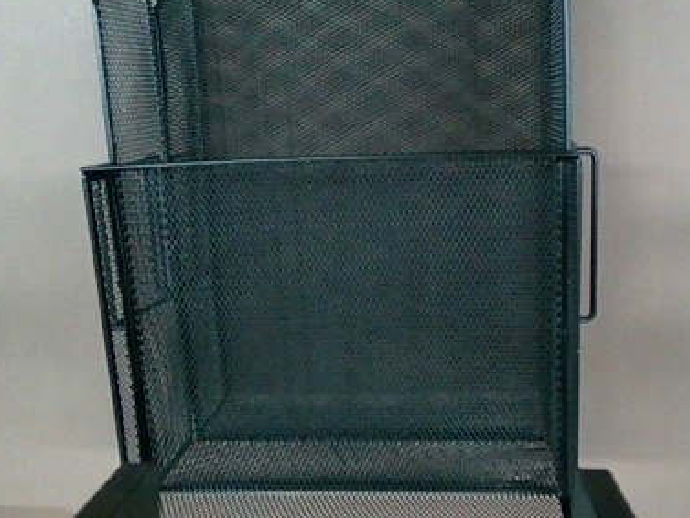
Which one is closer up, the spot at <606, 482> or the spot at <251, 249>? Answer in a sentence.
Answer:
The spot at <606, 482> is the nearer one.
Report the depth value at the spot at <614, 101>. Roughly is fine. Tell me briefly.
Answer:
Looks like 457 millimetres.
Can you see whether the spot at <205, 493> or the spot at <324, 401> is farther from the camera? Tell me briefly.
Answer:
the spot at <324, 401>
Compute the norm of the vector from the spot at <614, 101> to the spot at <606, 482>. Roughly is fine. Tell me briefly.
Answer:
roughly 377 millimetres
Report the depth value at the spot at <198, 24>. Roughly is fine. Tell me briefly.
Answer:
Around 490 millimetres.
